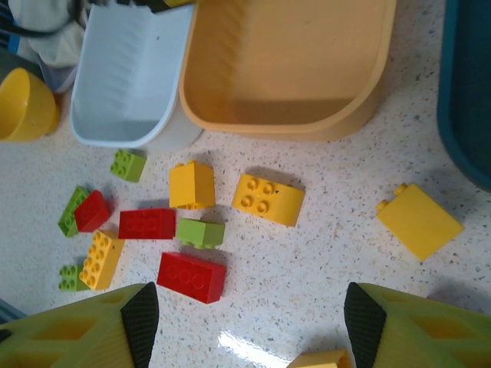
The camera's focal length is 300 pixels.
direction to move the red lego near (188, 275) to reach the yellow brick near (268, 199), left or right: right
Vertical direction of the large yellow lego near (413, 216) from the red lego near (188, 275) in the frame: up
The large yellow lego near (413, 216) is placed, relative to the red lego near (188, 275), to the right in this shot.
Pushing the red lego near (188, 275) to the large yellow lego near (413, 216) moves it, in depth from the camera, closer
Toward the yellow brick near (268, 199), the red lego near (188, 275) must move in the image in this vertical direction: up.
